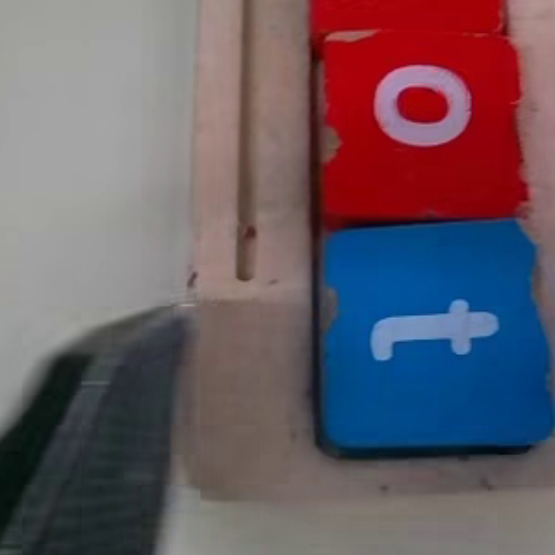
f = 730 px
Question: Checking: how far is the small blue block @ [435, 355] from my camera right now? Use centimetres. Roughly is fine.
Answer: 10 centimetres.

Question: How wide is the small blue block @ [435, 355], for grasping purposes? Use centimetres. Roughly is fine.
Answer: 3 centimetres.

